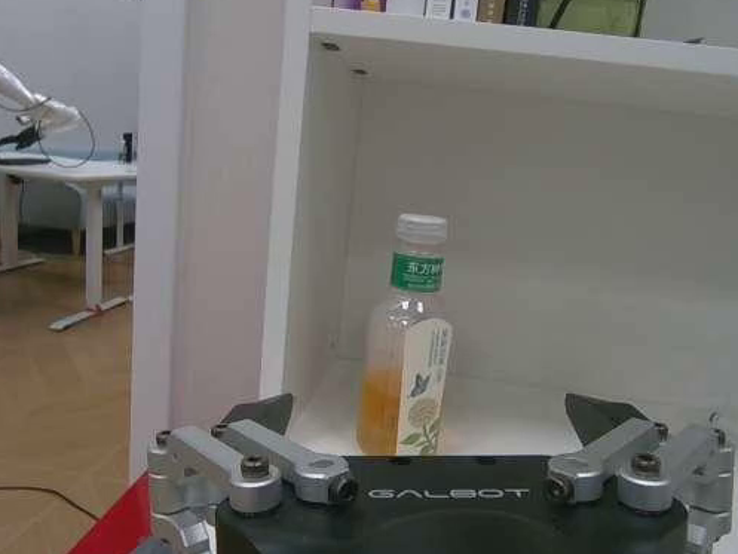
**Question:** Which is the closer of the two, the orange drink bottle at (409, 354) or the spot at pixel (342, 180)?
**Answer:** orange drink bottle at (409, 354)

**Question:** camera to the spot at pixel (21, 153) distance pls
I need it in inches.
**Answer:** 121

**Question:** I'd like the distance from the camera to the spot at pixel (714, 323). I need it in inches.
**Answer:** 25

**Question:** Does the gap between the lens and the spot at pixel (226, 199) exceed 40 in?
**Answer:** no

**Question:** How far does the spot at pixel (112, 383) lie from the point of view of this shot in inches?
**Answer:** 91

